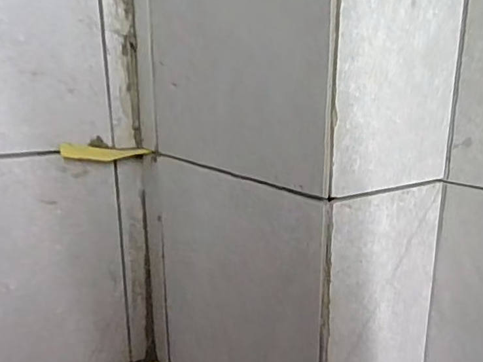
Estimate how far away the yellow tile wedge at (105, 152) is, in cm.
30.0
